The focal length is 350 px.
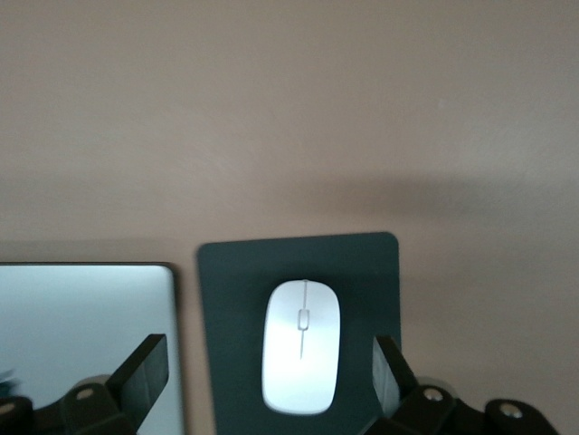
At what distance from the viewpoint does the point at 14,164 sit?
279 mm

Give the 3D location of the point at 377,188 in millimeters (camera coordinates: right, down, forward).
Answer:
(67, -25, 274)

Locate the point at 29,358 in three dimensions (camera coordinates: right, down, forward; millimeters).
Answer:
(-219, 114, 289)

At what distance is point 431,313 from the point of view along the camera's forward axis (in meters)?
0.28

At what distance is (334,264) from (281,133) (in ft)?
0.36

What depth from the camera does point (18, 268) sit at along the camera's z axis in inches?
11.01

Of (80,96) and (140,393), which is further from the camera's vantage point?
(80,96)

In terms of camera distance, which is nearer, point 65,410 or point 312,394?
point 65,410

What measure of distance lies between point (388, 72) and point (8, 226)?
32.7 cm

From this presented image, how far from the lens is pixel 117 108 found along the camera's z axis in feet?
0.89

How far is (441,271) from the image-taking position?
0.28 meters

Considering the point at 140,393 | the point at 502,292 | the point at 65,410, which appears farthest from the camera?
the point at 502,292

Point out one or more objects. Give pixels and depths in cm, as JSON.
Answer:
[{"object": "mouse", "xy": [301, 344], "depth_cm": 26.7}]

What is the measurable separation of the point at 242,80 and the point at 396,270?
191 mm

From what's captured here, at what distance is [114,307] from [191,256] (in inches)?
2.89

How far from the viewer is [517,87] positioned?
10.35 inches

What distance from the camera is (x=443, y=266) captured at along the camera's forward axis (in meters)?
0.28

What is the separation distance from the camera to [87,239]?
28.4cm
